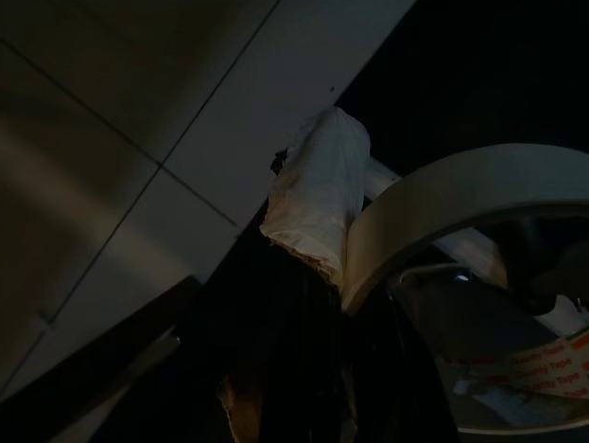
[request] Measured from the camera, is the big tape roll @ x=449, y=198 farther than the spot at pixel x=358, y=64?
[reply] no
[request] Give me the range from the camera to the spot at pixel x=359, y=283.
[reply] about 79 mm
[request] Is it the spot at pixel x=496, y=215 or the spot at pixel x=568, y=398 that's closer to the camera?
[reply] the spot at pixel x=496, y=215
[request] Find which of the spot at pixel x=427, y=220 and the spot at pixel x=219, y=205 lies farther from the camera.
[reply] the spot at pixel x=219, y=205
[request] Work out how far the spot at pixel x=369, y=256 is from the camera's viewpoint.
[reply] about 80 mm
